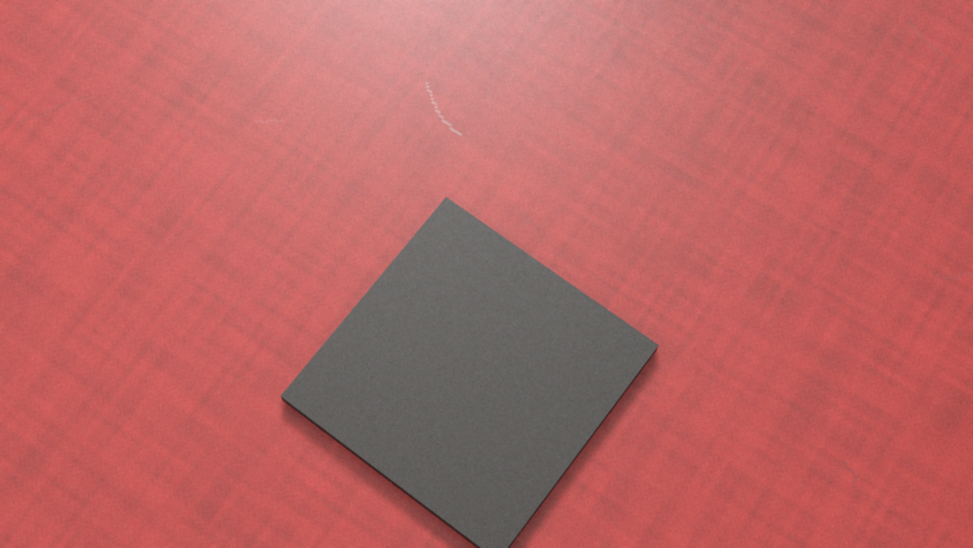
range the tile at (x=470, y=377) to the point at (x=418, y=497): 3 cm
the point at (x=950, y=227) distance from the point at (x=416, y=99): 12 cm
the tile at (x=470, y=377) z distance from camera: 30 cm
